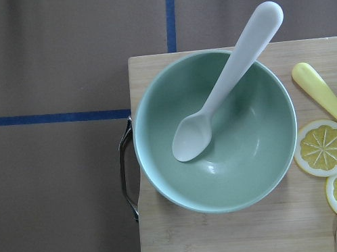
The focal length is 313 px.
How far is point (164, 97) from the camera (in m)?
0.287
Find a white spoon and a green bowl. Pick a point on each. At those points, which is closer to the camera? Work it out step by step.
White spoon: at (224, 86), depth ≈ 26.4 cm
Green bowl: at (215, 128), depth ≈ 31.3 cm
Compare the depths: 26.4 < 31.3
Closer: white spoon
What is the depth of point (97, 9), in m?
0.360
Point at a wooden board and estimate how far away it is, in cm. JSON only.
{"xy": [251, 247], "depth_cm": 32.9}
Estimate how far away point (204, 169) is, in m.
0.308
